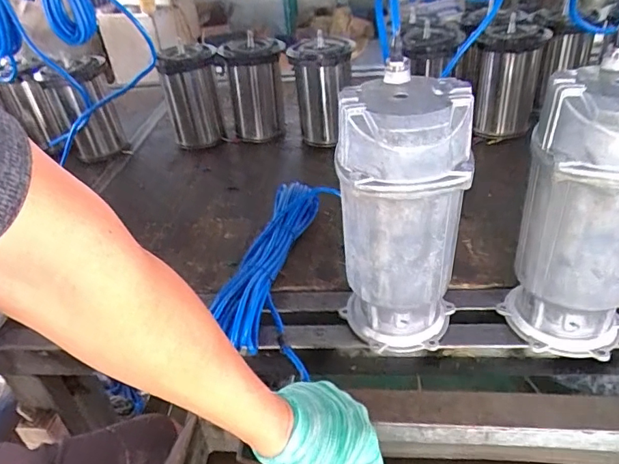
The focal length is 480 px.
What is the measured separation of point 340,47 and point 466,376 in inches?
27.62

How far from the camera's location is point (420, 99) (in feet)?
1.46

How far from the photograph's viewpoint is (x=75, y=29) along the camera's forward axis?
2.442 ft

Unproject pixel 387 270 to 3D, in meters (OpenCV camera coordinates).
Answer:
(0.083, 0.041, 0.512)

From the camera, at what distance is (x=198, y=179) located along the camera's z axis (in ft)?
3.31

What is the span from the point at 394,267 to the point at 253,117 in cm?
77.5

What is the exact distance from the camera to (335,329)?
61.4 centimetres

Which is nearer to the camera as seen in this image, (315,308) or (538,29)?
(315,308)

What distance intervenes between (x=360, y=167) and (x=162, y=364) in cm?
24.3

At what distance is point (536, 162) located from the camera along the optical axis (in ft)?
1.57

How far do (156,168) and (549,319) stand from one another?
828mm

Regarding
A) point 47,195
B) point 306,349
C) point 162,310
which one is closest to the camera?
point 47,195

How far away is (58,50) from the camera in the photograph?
103.1cm

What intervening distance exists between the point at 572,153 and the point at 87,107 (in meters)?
1.00

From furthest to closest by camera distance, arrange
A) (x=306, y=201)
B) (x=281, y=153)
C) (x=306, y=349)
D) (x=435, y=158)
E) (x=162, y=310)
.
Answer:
1. (x=281, y=153)
2. (x=306, y=201)
3. (x=306, y=349)
4. (x=435, y=158)
5. (x=162, y=310)

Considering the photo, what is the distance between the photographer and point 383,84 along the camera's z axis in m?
0.48

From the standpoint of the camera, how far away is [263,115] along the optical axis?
45.72 inches

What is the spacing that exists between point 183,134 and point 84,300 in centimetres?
90.0

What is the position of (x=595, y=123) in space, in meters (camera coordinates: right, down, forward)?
(0.241, -0.091, 0.412)

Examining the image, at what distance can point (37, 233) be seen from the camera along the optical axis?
26.2cm

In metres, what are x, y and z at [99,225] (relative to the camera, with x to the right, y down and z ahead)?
(-0.124, -0.004, 0.281)

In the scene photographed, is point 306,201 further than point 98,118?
No
